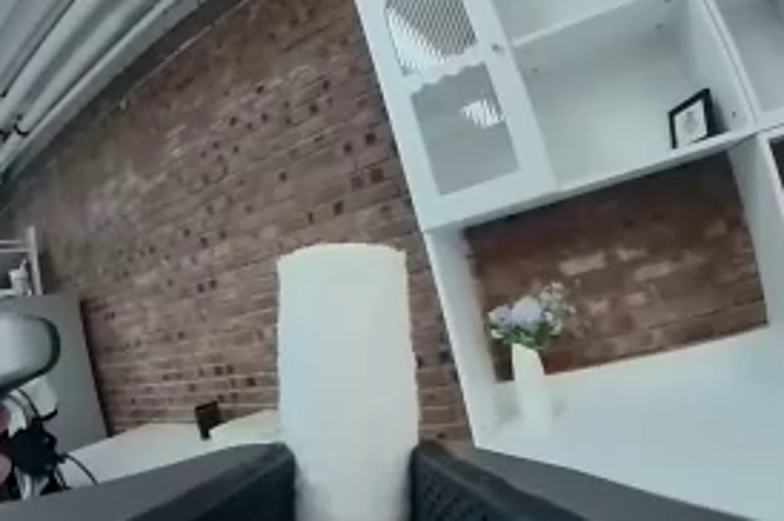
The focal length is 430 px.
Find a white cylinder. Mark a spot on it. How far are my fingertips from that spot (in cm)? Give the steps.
Where the fingertips would meet: pixel (332, 430), depth ≈ 10.7 cm
White cylinder: pixel (344, 302), depth ≈ 10.6 cm
Forward = object depth - fingertip depth = 10.6 - 10.7 = -0.1 cm
Right of the fingertips ≈ 0.3 cm
Down from the fingertips ≈ -3.5 cm
Distance = √(forward² + right² + down²) = √((-0.1)² + 0.3² + (-3.5)²) = 3.5 cm
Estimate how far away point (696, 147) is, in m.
0.672
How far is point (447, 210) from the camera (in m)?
0.886
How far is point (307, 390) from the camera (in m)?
0.104
